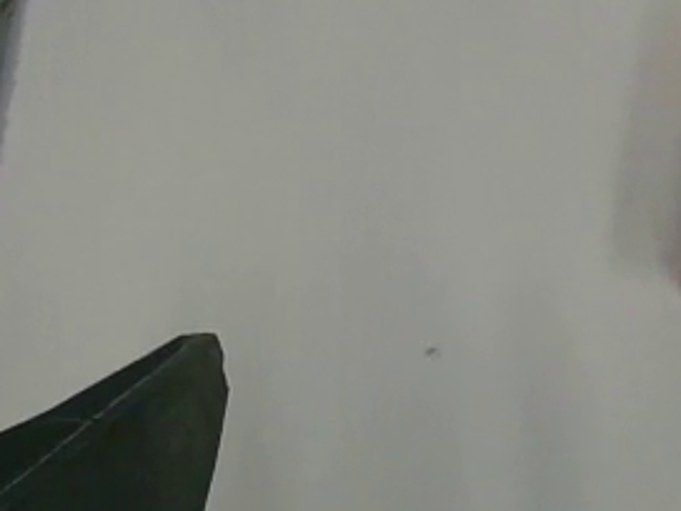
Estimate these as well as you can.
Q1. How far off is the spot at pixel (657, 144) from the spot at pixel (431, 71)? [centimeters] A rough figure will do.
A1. Looks like 10 centimeters.

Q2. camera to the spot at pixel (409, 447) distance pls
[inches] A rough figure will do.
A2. Approximately 14 inches.

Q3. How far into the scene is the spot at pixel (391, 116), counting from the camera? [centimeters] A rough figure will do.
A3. About 41 centimeters.

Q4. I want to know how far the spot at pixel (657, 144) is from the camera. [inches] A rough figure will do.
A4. I'd say 16 inches.

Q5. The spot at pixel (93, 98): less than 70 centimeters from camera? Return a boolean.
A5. True

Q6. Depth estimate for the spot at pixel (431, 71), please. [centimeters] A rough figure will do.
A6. About 42 centimeters.

